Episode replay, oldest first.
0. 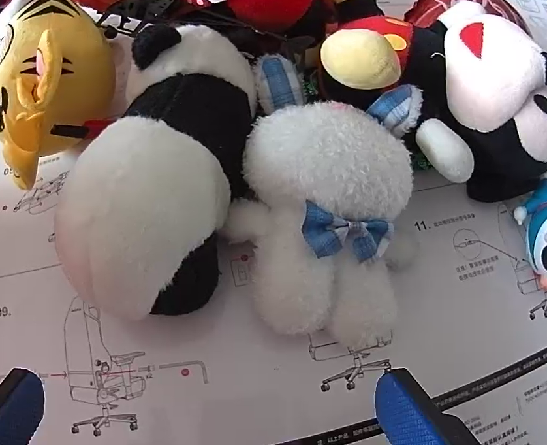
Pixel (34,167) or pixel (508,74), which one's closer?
pixel (508,74)

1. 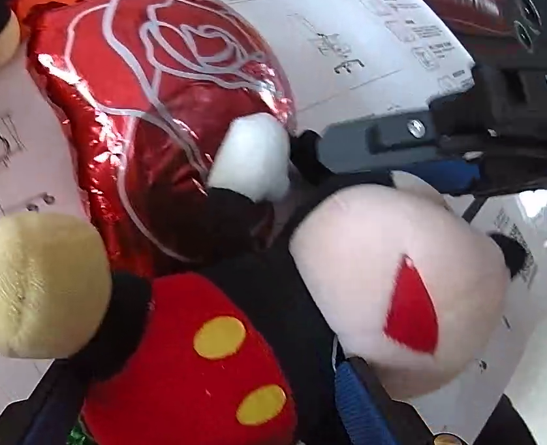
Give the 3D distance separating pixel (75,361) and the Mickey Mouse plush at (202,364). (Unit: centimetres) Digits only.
3.4

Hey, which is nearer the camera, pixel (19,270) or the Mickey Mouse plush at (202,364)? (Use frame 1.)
pixel (19,270)

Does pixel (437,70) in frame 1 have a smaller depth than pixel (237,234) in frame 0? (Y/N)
N

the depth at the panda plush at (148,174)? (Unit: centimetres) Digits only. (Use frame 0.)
15.0

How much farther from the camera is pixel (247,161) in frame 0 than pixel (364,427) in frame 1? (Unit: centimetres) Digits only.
9.5

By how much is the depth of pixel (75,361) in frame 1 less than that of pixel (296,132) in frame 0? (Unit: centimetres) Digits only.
8.1

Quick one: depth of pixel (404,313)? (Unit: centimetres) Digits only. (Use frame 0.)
21.3

